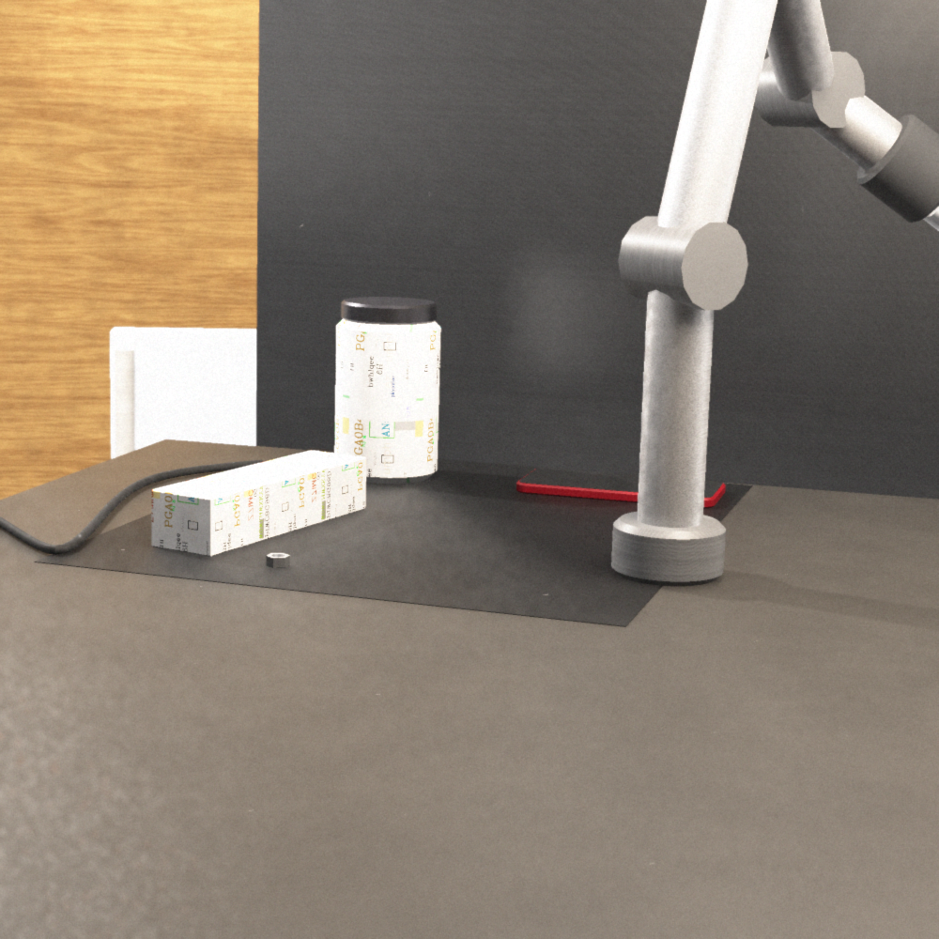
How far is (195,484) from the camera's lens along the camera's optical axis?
1239 mm

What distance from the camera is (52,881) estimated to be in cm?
69.2

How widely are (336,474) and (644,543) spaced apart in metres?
0.27

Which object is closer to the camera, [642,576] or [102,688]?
[102,688]

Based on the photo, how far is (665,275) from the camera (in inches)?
44.46

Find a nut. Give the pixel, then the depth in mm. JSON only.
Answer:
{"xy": [278, 560], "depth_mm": 1175}

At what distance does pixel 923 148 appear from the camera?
4.399 feet

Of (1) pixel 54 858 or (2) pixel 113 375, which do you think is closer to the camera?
(1) pixel 54 858

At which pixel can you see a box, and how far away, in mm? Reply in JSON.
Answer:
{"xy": [256, 502], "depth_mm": 1239}

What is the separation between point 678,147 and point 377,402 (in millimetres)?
387

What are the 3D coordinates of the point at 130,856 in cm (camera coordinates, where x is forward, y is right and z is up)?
(71.6, -13.1, -14.9)

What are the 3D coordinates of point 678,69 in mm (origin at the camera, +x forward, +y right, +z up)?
(1697, 191, 366)

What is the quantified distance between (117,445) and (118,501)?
1.36 metres

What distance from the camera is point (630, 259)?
115.3 cm

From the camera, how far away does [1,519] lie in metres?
1.26

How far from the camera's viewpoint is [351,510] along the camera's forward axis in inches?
52.93

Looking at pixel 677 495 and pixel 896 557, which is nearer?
pixel 677 495

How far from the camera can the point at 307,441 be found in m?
1.86

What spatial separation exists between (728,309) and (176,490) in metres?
0.69
